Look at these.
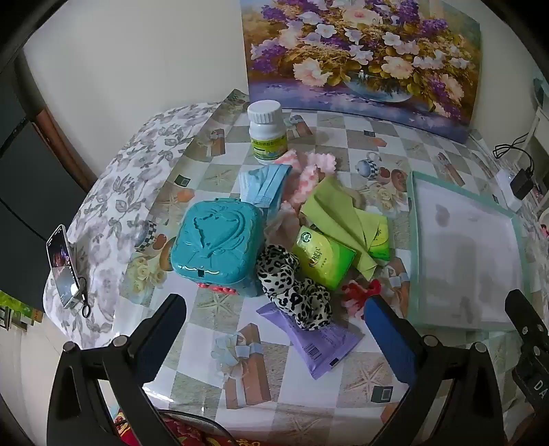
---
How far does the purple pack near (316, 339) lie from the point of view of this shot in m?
0.187 m

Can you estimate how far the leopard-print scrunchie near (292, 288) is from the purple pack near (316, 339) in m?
0.063 m

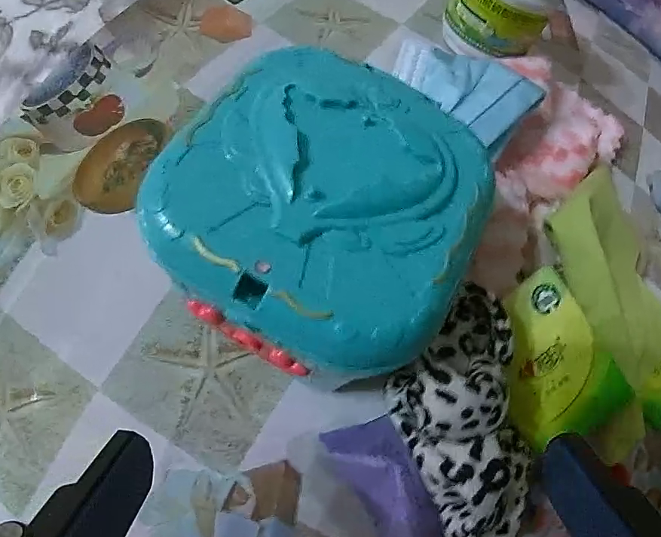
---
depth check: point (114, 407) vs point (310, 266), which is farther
Point (114, 407)

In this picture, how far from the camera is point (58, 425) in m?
0.151 m

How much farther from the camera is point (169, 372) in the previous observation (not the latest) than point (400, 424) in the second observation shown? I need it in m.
0.063 m

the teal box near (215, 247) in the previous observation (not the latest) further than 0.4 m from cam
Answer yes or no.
No

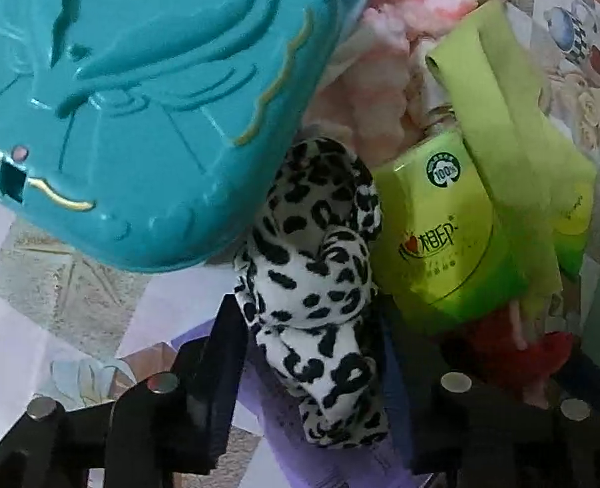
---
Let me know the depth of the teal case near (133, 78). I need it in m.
0.061 m

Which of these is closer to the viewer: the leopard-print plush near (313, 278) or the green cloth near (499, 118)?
The leopard-print plush

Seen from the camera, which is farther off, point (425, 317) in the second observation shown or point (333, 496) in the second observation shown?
Point (333, 496) in the second observation shown

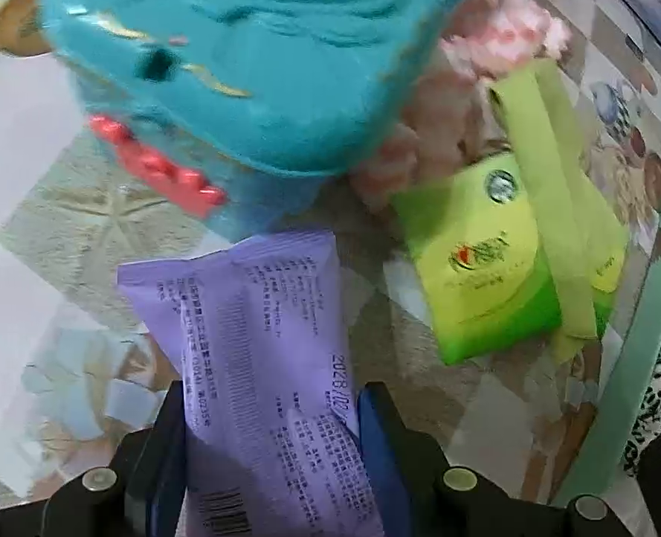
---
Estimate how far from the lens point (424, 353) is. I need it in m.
0.174 m

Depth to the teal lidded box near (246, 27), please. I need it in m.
0.076 m

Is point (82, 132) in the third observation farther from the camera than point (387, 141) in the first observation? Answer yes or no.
No

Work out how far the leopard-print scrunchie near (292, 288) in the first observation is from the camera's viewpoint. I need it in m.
0.179 m

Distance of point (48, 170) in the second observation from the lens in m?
0.179 m

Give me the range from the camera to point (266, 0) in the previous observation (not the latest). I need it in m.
0.067 m

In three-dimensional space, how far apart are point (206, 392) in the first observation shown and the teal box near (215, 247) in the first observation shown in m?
0.171 m

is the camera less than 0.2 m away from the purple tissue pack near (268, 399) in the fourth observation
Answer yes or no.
Yes

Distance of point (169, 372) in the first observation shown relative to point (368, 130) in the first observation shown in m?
0.543 m

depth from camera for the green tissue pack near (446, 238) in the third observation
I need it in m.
0.125 m

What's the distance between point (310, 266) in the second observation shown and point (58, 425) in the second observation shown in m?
0.129 m

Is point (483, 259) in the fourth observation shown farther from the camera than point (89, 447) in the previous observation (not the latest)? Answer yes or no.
Yes

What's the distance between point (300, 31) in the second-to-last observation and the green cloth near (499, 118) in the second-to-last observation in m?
0.089 m

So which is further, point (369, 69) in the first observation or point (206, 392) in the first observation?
Point (369, 69) in the first observation

